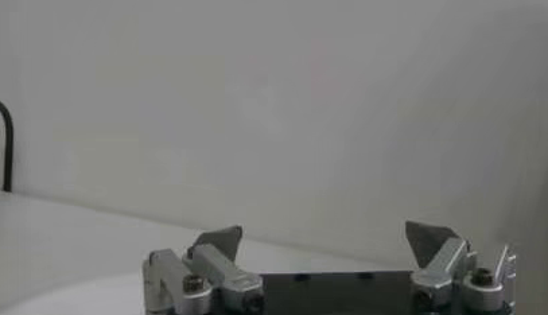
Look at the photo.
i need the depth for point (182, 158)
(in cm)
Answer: Roughly 50.3 cm
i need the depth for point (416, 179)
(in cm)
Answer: Roughly 54.2 cm
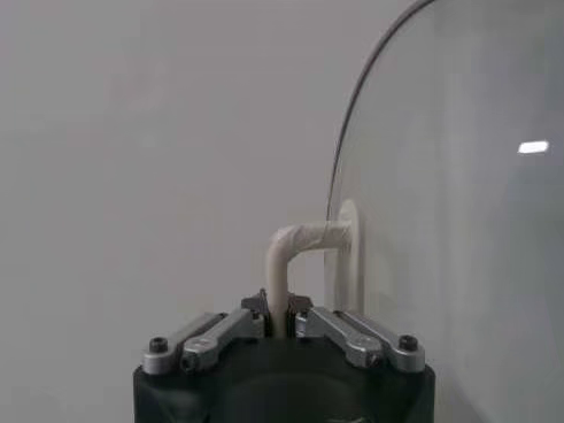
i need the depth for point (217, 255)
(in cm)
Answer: Roughly 50.4 cm
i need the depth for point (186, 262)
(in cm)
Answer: Roughly 50.5 cm
